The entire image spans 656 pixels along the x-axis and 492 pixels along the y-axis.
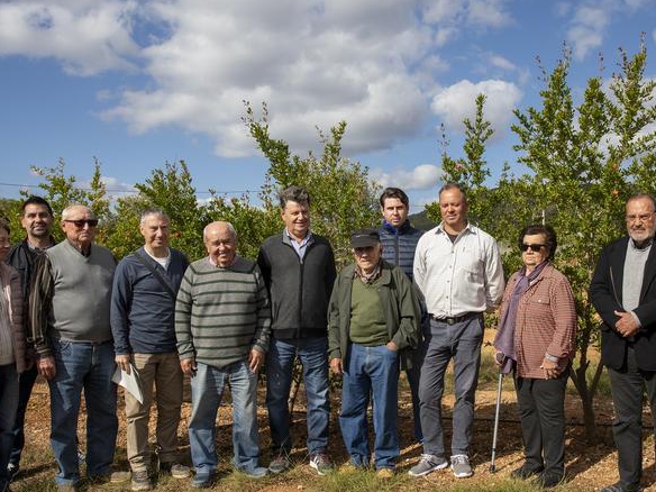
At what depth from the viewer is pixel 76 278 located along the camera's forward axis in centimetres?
491

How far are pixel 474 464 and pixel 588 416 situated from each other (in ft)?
4.27

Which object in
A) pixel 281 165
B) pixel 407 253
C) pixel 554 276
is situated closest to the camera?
pixel 554 276

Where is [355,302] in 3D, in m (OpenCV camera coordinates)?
(0.23, 0.46, 4.83)

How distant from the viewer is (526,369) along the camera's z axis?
4.50m

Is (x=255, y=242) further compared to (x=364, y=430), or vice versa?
(x=255, y=242)

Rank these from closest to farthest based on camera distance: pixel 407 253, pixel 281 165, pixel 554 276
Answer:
pixel 554 276 → pixel 407 253 → pixel 281 165

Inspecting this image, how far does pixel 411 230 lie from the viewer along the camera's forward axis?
17.5ft

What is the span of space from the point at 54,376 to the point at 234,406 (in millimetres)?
1388

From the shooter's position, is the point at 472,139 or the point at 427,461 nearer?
the point at 427,461

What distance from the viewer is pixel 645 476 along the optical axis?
4.63m

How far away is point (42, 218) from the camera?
18.2 ft

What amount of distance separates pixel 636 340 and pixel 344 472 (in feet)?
8.25

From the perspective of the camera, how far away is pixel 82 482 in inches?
203

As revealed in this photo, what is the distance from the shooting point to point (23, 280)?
5143 mm

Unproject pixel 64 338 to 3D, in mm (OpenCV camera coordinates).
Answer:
(-2035, 724, 4893)

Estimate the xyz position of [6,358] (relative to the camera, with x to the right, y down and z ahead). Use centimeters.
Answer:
(-238, 84, 473)

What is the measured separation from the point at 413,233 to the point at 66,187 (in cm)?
516

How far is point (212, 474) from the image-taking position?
5.07 m

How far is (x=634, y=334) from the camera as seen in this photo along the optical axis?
406 cm

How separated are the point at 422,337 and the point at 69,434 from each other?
115 inches

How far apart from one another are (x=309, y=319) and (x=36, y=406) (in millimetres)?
5202

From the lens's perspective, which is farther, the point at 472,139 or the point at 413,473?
the point at 472,139
